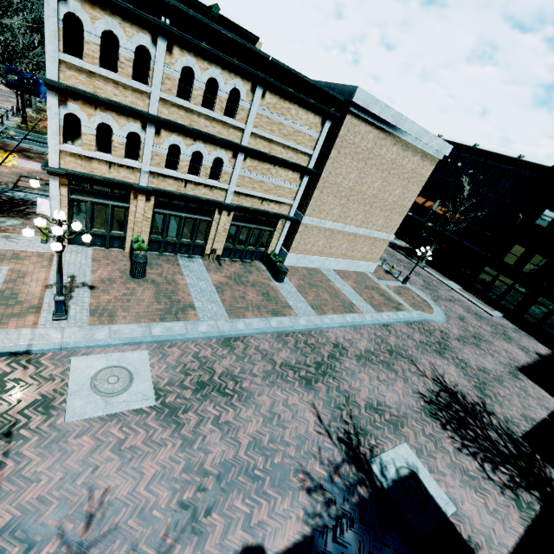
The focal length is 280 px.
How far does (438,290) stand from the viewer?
26375 millimetres

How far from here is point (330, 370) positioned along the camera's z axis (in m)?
11.6

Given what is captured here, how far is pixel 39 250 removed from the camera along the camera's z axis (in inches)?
443

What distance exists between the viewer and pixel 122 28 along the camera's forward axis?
909 centimetres

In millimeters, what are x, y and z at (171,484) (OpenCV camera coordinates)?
(-2443, 4815, 6434)

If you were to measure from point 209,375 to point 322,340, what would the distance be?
5.89 meters

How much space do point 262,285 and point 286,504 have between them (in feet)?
32.6

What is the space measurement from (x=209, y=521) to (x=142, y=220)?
11.5 m

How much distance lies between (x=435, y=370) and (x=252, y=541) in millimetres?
12269

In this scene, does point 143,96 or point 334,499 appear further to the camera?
point 143,96

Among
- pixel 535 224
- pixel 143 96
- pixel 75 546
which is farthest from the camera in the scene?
pixel 535 224

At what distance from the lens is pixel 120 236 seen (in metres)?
13.0

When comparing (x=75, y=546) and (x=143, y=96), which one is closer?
(x=75, y=546)

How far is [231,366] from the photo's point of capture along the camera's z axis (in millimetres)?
9938

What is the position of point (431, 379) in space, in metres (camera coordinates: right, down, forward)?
(7.61, 5.05, 13.65)

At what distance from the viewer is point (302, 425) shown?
895 cm

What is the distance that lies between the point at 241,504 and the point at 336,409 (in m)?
4.59

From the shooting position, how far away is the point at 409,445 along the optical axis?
9.79 metres

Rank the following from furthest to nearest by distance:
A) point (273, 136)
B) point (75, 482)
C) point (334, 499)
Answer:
point (273, 136) → point (334, 499) → point (75, 482)

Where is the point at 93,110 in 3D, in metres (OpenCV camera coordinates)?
(-6.59, -5.97, 9.92)

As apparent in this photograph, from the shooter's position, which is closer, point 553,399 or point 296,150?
point 296,150

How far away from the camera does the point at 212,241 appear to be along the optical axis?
15.2 m

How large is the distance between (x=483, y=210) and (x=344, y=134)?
26.4 m
